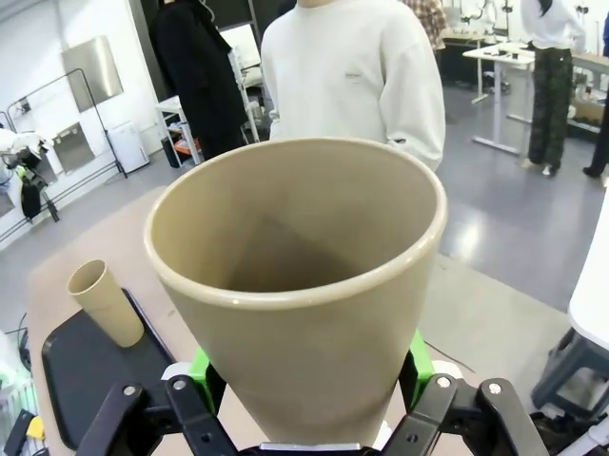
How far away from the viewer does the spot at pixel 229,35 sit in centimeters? Roughly 296 centimeters from the viewpoint.
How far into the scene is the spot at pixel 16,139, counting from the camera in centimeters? 74 centimeters.
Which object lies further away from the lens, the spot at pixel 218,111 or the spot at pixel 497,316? Probably the spot at pixel 218,111.
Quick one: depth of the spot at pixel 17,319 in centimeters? I'd estimate 202 centimeters.
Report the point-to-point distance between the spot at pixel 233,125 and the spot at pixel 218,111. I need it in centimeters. About 16 centimeters, straight-line.
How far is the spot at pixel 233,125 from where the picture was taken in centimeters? 230 centimeters from the camera.
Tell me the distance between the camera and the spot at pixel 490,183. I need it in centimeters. It's roughly 237 centimeters from the lens.
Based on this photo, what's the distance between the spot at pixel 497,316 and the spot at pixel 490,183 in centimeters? I get 131 centimeters.
